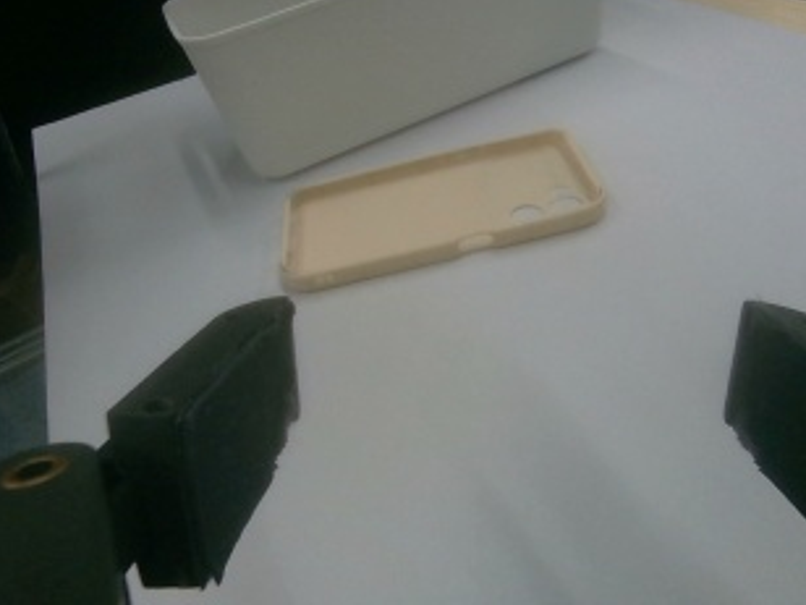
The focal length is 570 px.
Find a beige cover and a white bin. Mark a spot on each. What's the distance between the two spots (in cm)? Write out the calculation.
Beige cover: pixel (511, 192), depth ≈ 30.9 cm
White bin: pixel (336, 58), depth ≈ 32.0 cm
Offset across the image ≈ 12.5 cm
Depth offset = 32.0 - 30.9 = 1.1 cm
Straight-line distance = √(offset across the image² + depth offset²) = √(12.5² + 1.1²) = 12.5 cm
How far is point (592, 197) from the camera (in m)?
0.294
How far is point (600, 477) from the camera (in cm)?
19.4
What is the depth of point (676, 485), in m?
0.188
